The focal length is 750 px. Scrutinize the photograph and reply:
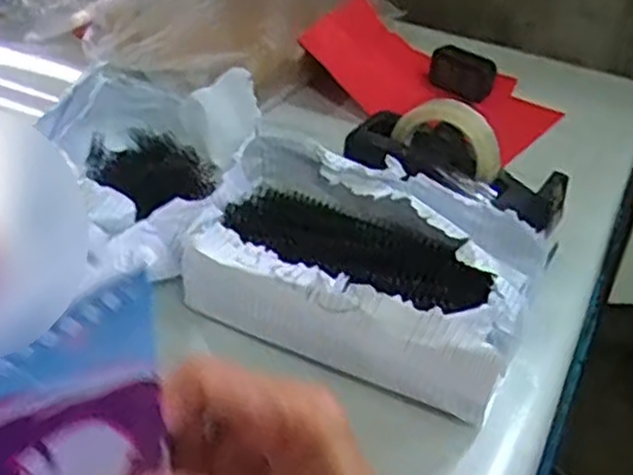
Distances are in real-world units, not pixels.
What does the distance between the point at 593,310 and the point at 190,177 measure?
74.2 centimetres

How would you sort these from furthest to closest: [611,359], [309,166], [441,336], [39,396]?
[611,359]
[309,166]
[441,336]
[39,396]

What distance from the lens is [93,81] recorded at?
0.71 m

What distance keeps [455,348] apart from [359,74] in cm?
59.0

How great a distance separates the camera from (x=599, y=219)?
45.99 inches

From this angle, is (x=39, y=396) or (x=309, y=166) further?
(x=309, y=166)

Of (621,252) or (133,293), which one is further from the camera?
(621,252)

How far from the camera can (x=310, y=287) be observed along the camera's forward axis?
0.52m

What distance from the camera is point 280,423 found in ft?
0.83

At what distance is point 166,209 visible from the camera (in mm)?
640

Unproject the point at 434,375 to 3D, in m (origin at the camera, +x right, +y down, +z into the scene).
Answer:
(0.076, 0.089, 0.487)

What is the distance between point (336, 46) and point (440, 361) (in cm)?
59.5

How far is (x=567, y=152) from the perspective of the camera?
106.4cm

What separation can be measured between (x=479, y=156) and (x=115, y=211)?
319mm

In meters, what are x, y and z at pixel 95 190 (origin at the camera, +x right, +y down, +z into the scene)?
(-0.175, -0.037, 0.597)

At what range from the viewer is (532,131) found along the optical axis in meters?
1.08

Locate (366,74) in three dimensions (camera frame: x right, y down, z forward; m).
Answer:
(0.065, -0.214, 0.987)

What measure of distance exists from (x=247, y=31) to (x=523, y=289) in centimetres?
54.1

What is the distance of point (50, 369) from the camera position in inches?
7.21

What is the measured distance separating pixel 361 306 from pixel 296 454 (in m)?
0.25

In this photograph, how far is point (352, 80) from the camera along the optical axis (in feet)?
3.25

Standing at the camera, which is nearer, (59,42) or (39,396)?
(39,396)

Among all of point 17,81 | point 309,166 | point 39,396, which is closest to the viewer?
point 39,396
